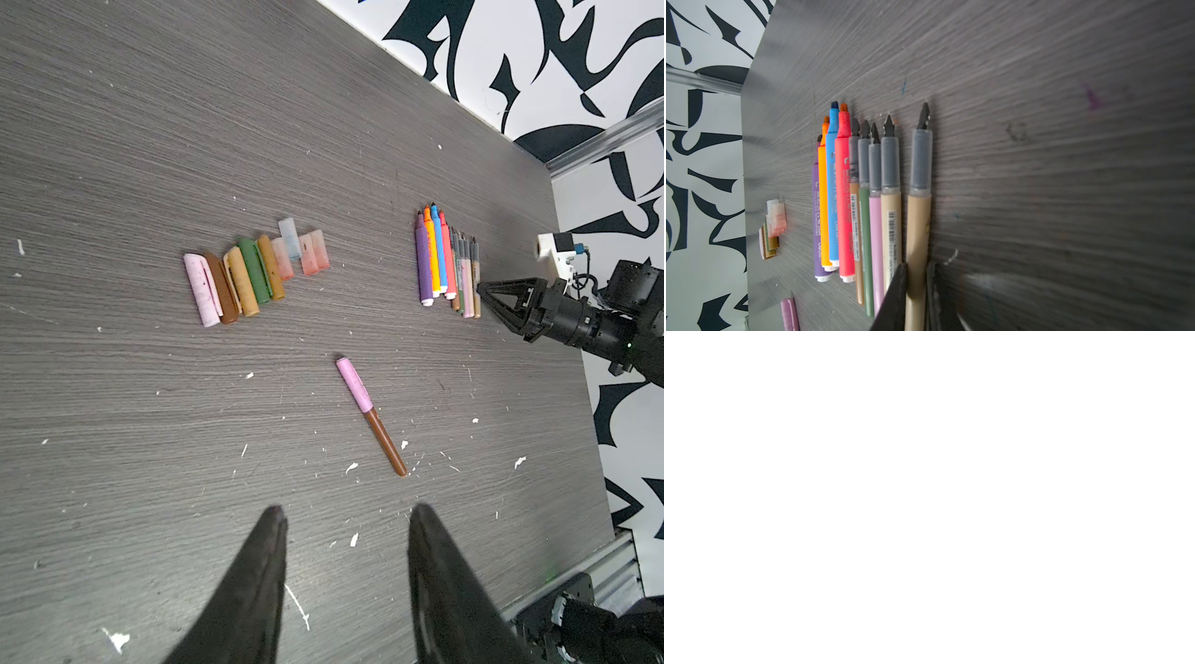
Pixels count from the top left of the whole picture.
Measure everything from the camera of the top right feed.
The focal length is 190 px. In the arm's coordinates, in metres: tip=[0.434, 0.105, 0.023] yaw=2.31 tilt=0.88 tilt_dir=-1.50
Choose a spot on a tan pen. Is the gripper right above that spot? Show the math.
Tan pen: pixel (920, 224)
Spot straight below the gripper: (917, 272)
Gap right in the picture ≈ 0.003 m
Gap up in the picture ≈ 0.024 m
Picture right, in the arm's axes = (cos(yaw), sin(yaw)) = (cos(2.31), sin(2.31)) = (-0.674, 0.739)
Picture up, in the arm's axes = (-sin(yaw), cos(yaw)) = (-0.739, -0.674)
Move = gap right · picture right + gap up · picture up = 0.003 · (-0.674, 0.739) + 0.024 · (-0.739, -0.674) = (-0.020, -0.014) m
New position = tip + move = (0.434, 0.105) + (-0.020, -0.014) = (0.414, 0.091) m
Distance to move = √((-0.020)² + (-0.014)²) = 0.024 m
Lined up (within 0.02 m)? 0.024 ≥ 0.02, so no
